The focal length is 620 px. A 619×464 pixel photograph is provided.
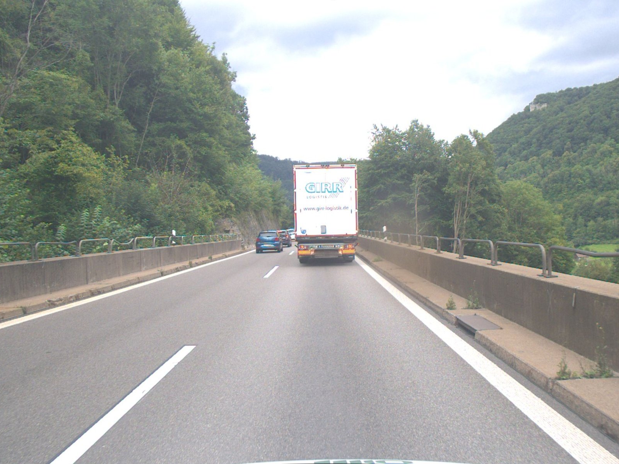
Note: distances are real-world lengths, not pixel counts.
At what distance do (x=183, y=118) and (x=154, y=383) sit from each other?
48.4 meters

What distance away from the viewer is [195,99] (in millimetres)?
56637

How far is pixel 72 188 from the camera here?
3763 cm

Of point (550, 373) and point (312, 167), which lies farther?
point (312, 167)

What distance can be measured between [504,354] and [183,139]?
50.7 m

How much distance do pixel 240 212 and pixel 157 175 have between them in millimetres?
13759

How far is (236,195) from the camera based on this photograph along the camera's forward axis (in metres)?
57.9

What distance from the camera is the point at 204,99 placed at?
178 ft

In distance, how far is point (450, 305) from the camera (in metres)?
10.8

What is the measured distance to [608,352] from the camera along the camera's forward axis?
20.2 feet

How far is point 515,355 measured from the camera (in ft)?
22.9

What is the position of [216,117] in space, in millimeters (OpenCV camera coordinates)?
(-8246, -9703, 55685)

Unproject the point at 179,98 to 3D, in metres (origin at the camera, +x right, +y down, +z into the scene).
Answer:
(-10.73, -10.51, 51.79)

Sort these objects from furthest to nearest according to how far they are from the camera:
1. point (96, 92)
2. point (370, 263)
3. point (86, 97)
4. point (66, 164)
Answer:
point (96, 92) → point (86, 97) → point (66, 164) → point (370, 263)

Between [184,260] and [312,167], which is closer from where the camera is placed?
[312,167]

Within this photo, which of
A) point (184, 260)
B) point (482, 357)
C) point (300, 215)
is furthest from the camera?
point (184, 260)

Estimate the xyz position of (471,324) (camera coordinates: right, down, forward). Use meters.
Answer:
(2.39, 1.31, 9.16)

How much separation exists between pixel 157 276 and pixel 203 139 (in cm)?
3583

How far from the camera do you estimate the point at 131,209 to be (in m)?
37.3

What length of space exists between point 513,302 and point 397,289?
6454 millimetres

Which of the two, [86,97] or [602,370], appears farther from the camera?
[86,97]

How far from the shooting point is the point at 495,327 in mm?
8687

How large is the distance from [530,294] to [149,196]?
109 feet
